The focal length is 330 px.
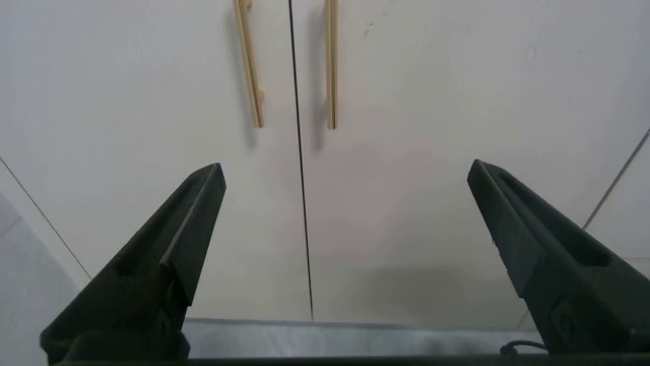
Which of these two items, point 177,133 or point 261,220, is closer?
point 177,133

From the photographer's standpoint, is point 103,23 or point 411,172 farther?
point 411,172

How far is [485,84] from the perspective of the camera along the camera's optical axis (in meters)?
0.348

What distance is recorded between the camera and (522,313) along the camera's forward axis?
0.632 m

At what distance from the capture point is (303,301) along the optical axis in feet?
2.072

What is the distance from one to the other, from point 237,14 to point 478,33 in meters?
0.230

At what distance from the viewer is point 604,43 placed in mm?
318

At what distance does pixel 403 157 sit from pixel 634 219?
365 mm

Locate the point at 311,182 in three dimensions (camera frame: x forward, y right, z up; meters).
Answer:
(0.441, -0.017, 0.007)

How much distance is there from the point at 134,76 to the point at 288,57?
0.565ft

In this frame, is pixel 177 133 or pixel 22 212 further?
pixel 22 212

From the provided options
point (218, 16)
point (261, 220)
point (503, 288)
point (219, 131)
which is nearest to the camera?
point (218, 16)

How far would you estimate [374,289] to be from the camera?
59.8cm

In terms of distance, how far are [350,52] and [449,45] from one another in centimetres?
9.8

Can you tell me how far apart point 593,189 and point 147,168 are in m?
0.600

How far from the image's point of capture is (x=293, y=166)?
0.425m

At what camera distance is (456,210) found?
0.466 m

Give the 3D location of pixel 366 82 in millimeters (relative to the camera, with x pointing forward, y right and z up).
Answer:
(351, 45, 112)

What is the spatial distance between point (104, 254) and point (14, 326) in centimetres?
16.1

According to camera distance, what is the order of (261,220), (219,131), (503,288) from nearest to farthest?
(219,131), (261,220), (503,288)

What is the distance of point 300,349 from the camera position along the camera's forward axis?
769mm

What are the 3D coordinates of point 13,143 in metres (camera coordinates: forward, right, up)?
(0.414, -0.400, 0.056)

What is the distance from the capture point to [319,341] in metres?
0.781
